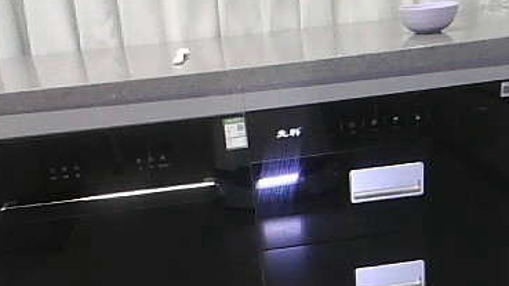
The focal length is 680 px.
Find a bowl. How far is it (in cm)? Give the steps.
Location: (428, 17)
Edge pixels: (402, 17), (454, 17)
Size in pixels = 454 - 402 = 52 px
Real size: about 11.2 cm
Distance from the camera = focal length * real size / size in pixels = 680 * 11.2 / 52 = 146.5 cm
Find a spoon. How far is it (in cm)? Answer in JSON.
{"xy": [178, 55], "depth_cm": 154.0}
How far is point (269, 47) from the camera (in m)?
1.601
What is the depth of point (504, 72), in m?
1.419
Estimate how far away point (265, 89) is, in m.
1.374
